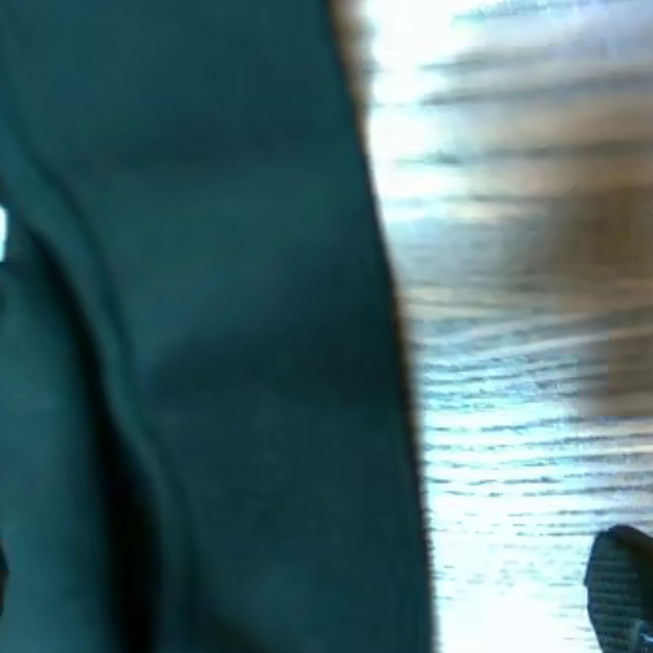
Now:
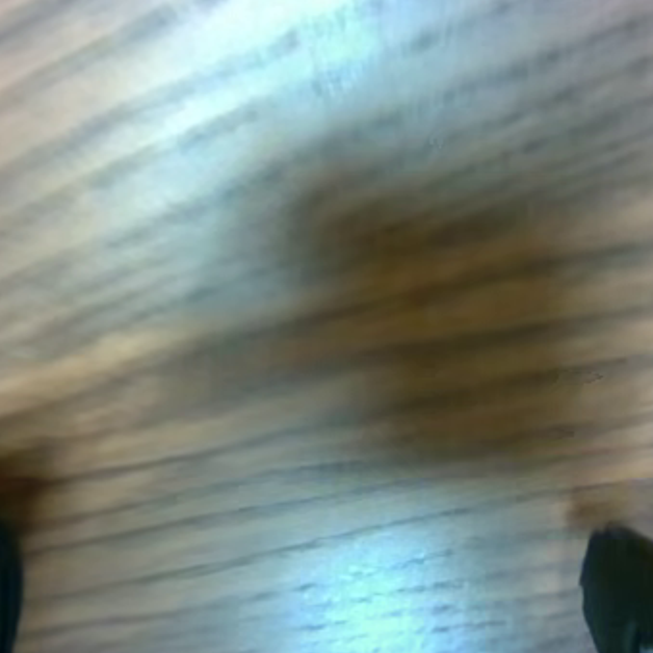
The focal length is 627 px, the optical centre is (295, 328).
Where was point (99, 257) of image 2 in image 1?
out of view
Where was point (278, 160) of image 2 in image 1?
out of view
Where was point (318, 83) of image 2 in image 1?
out of view
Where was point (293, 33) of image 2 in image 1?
out of view
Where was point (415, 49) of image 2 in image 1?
out of view
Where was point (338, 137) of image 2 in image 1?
out of view
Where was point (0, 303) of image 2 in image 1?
out of view
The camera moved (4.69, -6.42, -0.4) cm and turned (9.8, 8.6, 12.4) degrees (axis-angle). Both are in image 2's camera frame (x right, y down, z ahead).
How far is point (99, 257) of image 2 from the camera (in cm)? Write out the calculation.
Match in image 1: out of view, so can't triangulate
Depth ≈ 10.4 cm
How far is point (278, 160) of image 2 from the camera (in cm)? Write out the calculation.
Match in image 1: out of view, so can't triangulate
Depth ≈ 9.7 cm
